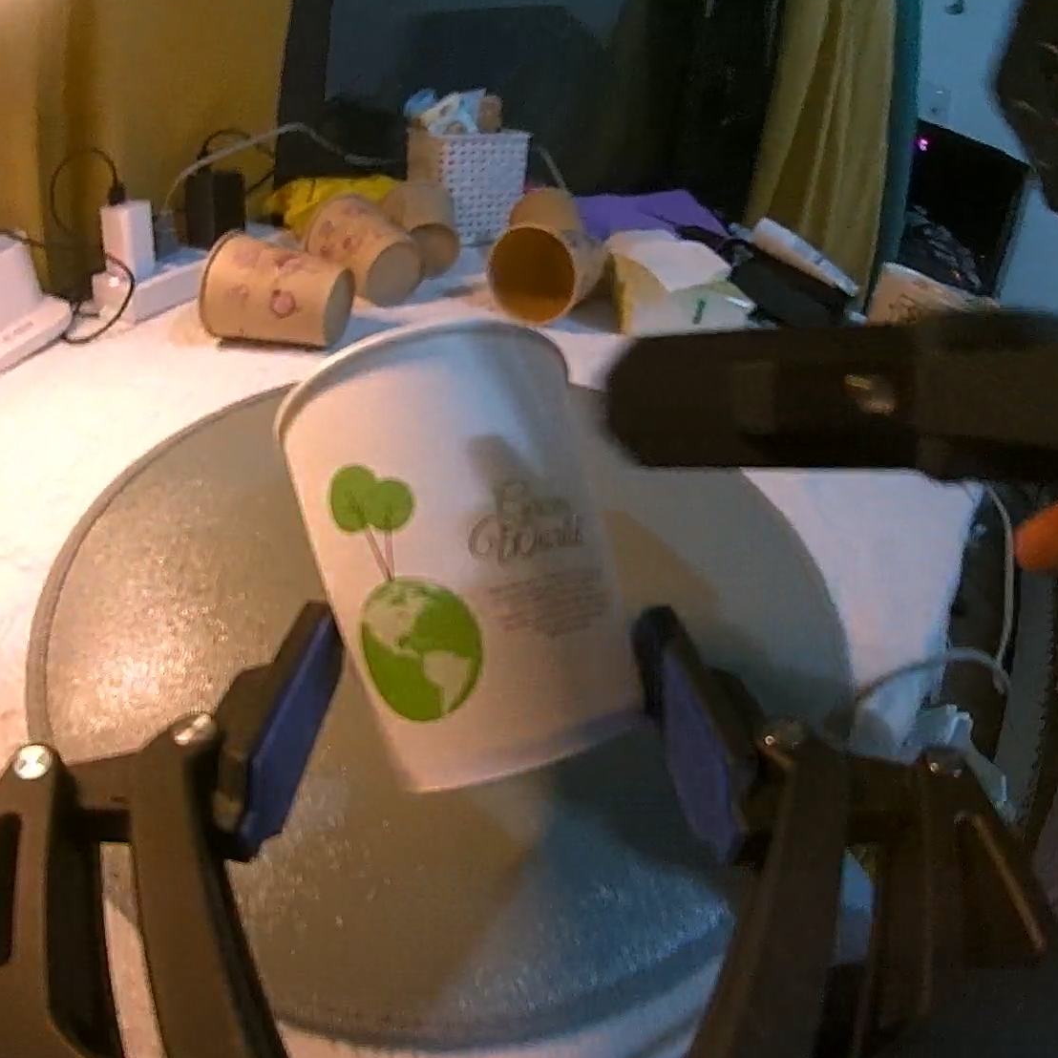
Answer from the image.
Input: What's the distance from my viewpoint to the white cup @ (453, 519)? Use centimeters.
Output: about 10.2 cm
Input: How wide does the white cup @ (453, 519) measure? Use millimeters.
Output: about 56 mm
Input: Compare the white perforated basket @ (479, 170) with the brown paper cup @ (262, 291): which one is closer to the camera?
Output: the brown paper cup
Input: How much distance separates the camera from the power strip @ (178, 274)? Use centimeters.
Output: about 38.7 cm
